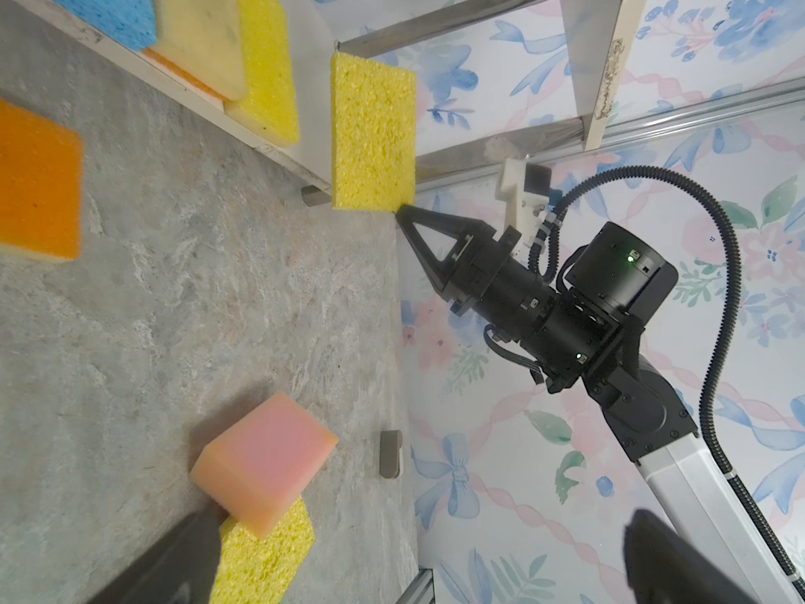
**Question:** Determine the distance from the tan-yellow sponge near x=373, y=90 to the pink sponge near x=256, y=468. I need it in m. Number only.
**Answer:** 0.303

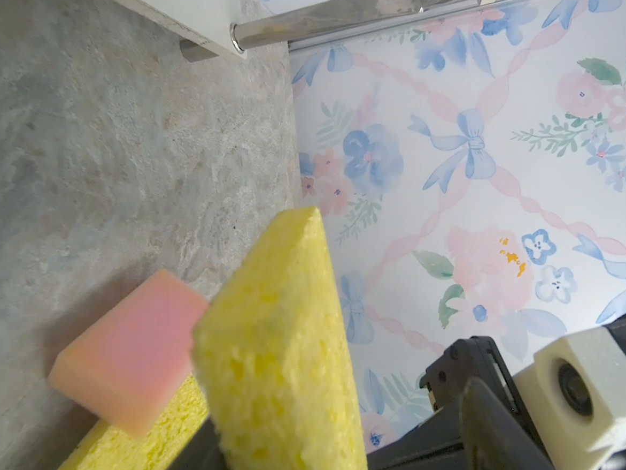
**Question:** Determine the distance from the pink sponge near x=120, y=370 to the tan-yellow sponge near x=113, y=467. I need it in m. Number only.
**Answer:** 0.058

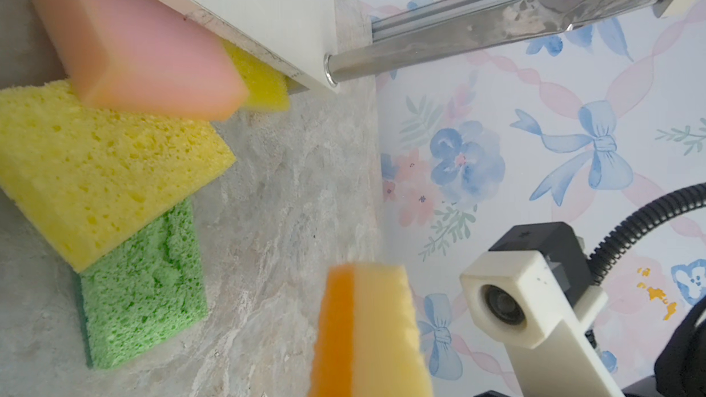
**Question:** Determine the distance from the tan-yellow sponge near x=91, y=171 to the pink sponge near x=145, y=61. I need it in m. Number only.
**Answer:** 0.058

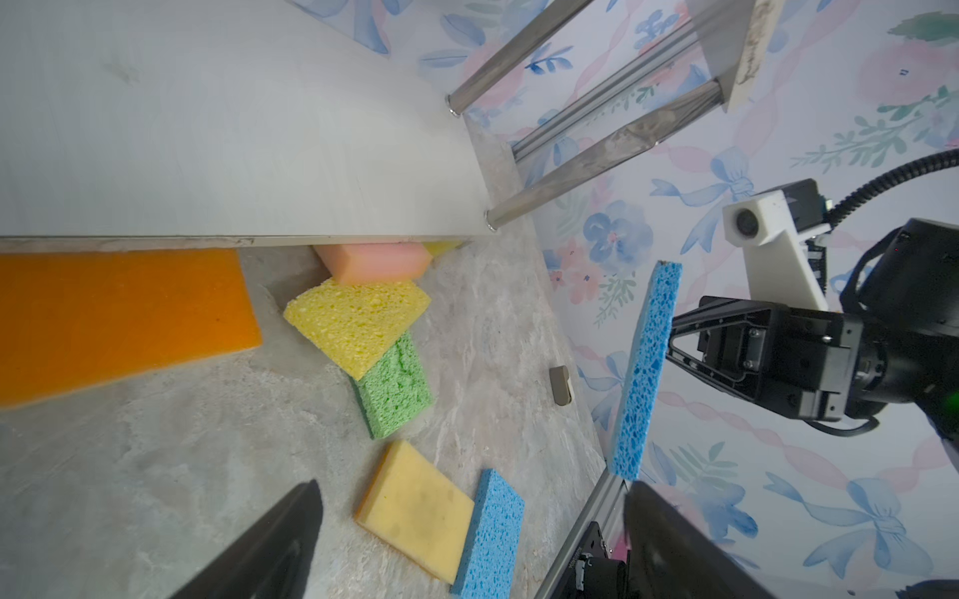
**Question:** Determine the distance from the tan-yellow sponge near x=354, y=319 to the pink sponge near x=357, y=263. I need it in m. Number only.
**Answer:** 0.045

